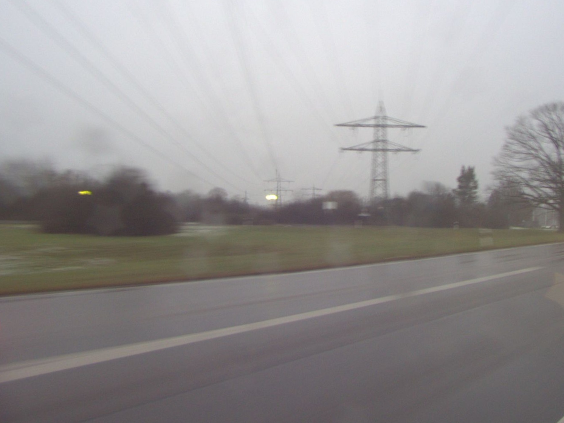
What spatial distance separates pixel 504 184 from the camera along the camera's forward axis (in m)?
51.4

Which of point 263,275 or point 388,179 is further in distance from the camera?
point 388,179

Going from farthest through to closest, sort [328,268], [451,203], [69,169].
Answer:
[451,203], [69,169], [328,268]

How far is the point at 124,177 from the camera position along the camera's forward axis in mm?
38082

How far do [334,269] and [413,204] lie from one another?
63.3m

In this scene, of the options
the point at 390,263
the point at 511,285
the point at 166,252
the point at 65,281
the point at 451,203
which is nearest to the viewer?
the point at 511,285

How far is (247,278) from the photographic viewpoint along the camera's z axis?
10860mm

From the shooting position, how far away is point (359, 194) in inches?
2858

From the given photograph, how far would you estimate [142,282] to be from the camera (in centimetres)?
1029

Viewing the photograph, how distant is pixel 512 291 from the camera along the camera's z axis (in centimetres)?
843

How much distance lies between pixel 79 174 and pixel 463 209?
63322mm

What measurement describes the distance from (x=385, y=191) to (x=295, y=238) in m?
38.6

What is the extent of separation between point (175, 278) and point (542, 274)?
9529mm

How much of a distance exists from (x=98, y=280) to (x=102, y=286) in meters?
0.68

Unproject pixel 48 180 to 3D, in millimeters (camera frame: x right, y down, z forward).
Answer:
(-29659, -3726, 53855)

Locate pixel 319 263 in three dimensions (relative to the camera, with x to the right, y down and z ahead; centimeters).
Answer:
(124, 167, 1412)

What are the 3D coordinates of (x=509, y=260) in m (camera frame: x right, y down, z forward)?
(8.21, 1.71, 15.12)

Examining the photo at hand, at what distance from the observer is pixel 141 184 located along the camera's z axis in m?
37.5

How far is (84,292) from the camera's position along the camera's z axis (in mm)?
9058

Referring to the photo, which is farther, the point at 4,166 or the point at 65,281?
the point at 4,166

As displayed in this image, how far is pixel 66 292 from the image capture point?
8.84m

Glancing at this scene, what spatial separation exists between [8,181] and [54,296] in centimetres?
5783

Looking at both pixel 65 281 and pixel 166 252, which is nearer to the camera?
pixel 65 281
